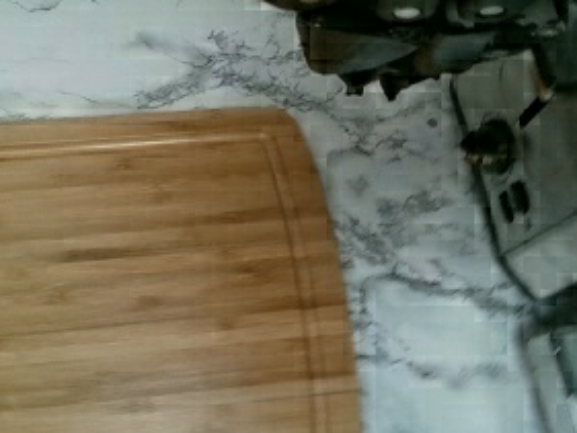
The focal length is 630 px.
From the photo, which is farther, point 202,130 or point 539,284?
point 202,130

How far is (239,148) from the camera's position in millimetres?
371

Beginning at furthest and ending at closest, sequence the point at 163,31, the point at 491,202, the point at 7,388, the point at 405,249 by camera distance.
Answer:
the point at 163,31 → the point at 405,249 → the point at 491,202 → the point at 7,388

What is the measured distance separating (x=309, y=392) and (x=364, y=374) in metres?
0.039

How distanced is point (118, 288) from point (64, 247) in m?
0.038

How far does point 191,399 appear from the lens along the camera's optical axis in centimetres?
32.6

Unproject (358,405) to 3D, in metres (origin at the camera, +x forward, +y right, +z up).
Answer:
(0.334, 0.036, -0.098)

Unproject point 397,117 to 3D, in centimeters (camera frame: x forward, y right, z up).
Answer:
(40.7, 7.0, 6.3)

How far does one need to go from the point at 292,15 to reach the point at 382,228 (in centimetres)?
15.7

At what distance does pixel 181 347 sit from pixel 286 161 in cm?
12.2

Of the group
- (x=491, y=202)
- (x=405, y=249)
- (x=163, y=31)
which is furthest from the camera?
(x=163, y=31)

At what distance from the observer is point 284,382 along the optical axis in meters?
0.333

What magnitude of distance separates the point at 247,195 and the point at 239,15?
137mm

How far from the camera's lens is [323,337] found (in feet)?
1.124

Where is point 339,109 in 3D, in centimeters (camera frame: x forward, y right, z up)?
(40.6, 3.3, 6.8)

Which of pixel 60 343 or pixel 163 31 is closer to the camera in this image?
pixel 60 343

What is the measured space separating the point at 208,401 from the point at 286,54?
0.734 feet

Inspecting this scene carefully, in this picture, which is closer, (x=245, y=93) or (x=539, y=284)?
(x=539, y=284)

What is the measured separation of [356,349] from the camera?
360 mm

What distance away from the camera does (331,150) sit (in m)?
0.397

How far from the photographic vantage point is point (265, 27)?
42.0 cm

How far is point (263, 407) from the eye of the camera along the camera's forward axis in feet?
1.077

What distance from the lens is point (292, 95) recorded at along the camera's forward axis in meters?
0.406
